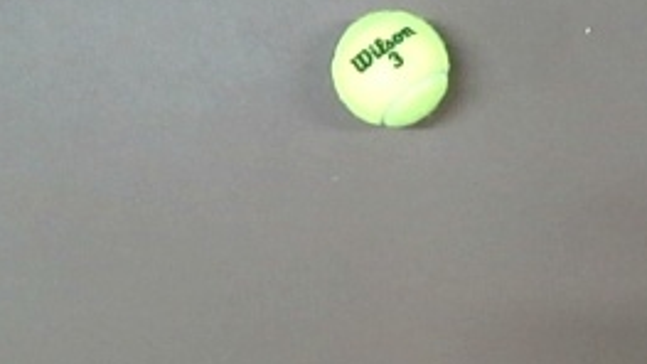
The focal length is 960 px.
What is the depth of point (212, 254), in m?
0.617
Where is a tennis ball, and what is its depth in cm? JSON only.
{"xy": [389, 60], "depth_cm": 54.2}
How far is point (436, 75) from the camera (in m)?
0.554
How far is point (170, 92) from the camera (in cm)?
60.8
